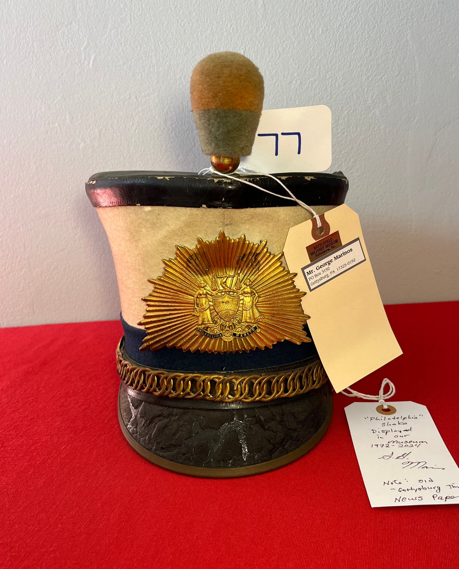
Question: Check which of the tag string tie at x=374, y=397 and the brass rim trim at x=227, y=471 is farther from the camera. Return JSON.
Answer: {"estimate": "tag string tie"}

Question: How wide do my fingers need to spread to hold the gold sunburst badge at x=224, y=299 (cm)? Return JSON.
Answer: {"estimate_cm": 10.3}

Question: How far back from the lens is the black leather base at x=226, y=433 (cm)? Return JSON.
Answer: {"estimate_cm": 43.5}

